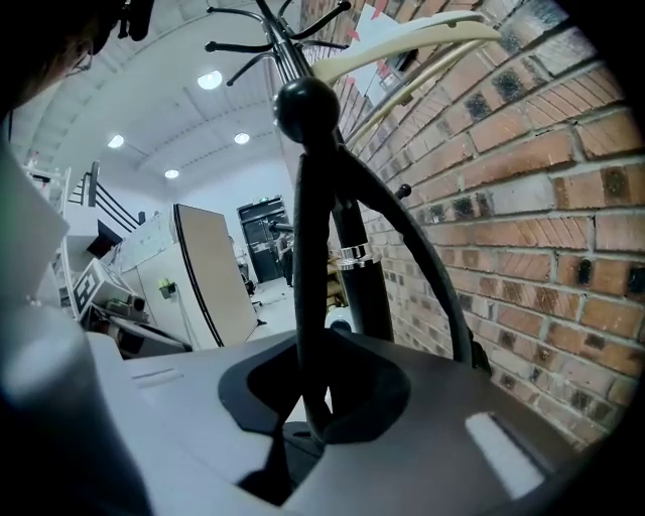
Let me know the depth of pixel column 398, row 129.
approx. 13.5 in
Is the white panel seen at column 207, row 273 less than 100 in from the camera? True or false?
true
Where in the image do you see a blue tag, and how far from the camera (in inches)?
The camera can't see the blue tag from here.
